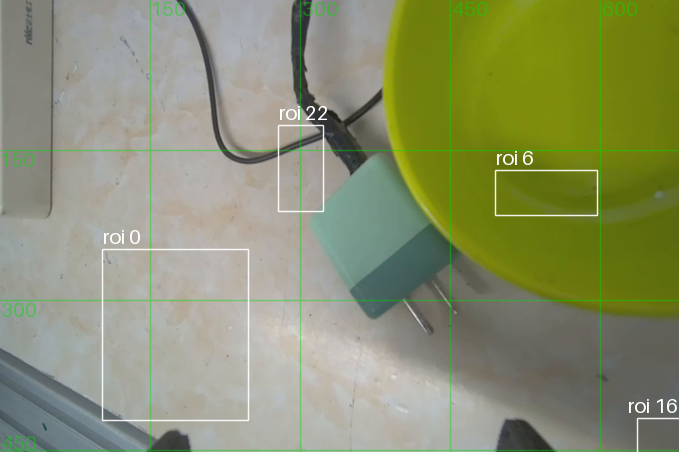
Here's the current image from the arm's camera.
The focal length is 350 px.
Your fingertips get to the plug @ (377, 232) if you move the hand 1.7 centimeters to the right, 3.2 centimeters up and 5.2 centimeters forward.
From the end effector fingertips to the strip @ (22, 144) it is 26.4 centimeters.
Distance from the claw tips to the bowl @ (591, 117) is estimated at 12.0 centimeters.
